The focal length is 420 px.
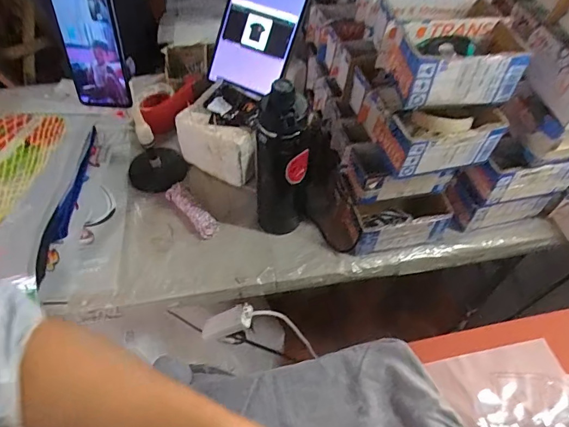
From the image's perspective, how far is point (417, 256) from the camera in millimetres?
727

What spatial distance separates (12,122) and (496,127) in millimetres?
801

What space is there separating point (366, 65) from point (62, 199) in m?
0.54

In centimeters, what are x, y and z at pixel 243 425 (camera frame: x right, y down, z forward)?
(-3.1, 15.7, 31.1)

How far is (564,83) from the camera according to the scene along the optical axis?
1.795 feet

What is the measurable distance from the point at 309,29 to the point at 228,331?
0.58 m

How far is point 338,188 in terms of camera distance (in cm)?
74.8

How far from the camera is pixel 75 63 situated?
1.898 ft

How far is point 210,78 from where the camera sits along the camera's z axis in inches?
33.66

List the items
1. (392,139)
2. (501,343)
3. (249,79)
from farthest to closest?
(249,79) → (392,139) → (501,343)

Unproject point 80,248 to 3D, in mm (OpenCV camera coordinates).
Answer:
(-351, 60, 722)

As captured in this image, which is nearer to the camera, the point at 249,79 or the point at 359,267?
the point at 359,267

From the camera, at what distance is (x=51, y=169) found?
2.290 feet

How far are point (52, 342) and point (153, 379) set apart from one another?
0.255 feet

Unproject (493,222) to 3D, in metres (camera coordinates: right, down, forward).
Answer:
(0.374, 0.016, 0.751)

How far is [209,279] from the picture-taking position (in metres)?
0.69

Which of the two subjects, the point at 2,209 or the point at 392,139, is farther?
the point at 2,209

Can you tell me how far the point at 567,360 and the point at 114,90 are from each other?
0.67m

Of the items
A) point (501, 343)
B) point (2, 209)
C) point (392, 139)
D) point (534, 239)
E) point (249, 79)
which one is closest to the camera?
point (501, 343)

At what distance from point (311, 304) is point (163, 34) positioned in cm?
91.7

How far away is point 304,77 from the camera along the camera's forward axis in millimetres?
836

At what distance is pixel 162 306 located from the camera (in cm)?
67.4

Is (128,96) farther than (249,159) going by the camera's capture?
No
